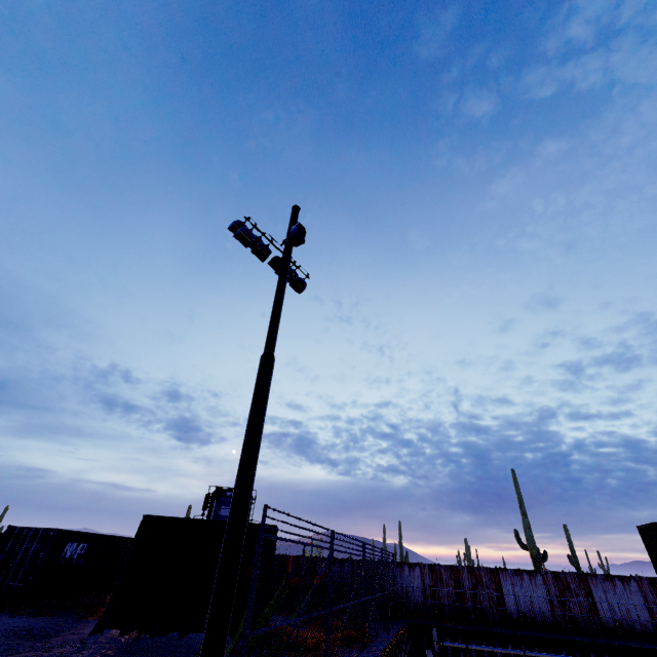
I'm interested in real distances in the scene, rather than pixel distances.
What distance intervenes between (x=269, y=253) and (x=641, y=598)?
22794 mm

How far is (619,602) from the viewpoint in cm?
1547

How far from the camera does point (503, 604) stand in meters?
16.5

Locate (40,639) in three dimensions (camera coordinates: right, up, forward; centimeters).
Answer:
(-794, -857, 906)

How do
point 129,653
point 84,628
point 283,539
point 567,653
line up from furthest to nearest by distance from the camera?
1. point 567,653
2. point 84,628
3. point 129,653
4. point 283,539

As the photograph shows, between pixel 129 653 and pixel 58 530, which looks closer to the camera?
pixel 129 653

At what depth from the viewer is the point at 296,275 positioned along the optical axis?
36.4 ft

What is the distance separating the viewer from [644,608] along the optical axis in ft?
49.7

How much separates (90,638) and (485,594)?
1742cm

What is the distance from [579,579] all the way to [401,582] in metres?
8.72

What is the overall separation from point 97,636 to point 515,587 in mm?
18279

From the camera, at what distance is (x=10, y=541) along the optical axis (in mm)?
13672

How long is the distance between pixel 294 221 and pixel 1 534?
64.0 ft

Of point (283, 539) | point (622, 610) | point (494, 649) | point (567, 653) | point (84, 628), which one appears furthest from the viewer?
point (622, 610)

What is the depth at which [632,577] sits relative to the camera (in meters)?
15.8

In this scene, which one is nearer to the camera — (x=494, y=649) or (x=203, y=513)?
(x=494, y=649)

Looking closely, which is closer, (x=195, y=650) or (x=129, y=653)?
(x=129, y=653)

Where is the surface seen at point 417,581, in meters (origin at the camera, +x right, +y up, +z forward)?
(4.85, -13.82, 17.94)

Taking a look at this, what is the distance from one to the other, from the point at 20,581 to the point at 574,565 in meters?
32.0

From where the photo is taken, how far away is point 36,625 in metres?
9.95

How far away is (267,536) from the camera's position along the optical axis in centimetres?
508

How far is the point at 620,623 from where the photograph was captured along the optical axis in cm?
1508

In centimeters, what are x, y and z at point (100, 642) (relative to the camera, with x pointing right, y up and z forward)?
(-581, -798, 836)
